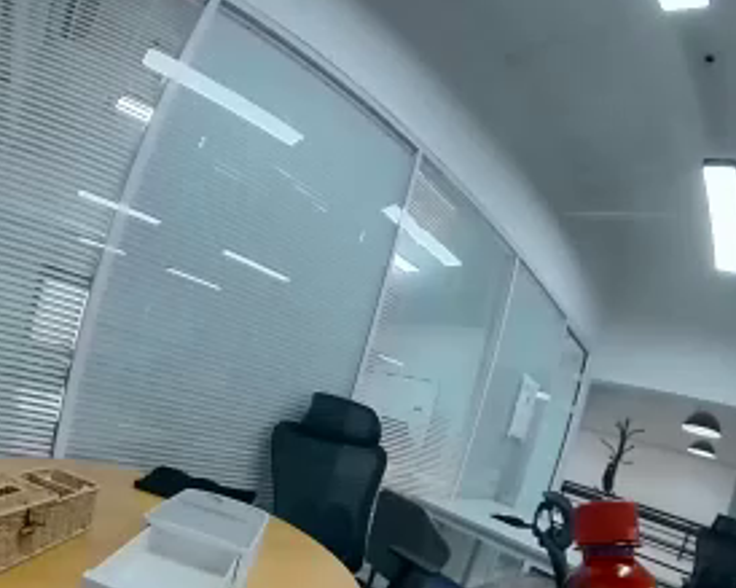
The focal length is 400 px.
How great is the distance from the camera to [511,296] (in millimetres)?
2660

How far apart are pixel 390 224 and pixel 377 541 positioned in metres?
1.334

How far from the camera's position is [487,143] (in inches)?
98.60

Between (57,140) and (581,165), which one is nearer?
(57,140)

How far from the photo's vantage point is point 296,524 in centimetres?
121.2

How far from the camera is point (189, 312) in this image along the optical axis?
1.180m

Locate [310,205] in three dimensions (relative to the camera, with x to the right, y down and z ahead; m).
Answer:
(-0.204, -0.329, 1.537)

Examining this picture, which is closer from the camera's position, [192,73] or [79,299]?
[79,299]

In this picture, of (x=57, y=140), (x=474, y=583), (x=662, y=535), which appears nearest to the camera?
(x=57, y=140)

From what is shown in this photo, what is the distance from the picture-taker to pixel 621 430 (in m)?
3.466

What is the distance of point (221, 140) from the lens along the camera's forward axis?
4.264 ft

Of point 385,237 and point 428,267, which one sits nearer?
point 385,237

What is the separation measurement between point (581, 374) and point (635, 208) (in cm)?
164.7

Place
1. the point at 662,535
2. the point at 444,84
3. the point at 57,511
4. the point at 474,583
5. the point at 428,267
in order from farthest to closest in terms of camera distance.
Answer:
the point at 662,535 > the point at 474,583 > the point at 444,84 > the point at 428,267 > the point at 57,511

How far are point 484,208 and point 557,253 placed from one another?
3.839 feet

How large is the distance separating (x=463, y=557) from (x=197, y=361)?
2241mm

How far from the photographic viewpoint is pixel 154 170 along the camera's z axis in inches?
44.63

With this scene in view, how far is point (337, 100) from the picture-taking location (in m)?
1.673

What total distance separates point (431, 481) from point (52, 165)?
2.147m

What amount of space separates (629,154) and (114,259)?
3.010 m

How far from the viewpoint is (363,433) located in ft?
4.790

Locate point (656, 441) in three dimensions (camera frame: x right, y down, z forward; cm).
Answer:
(269.1, 113.6, 326.5)

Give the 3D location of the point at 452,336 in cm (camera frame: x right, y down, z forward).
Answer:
(44.6, 21.4, 217.2)
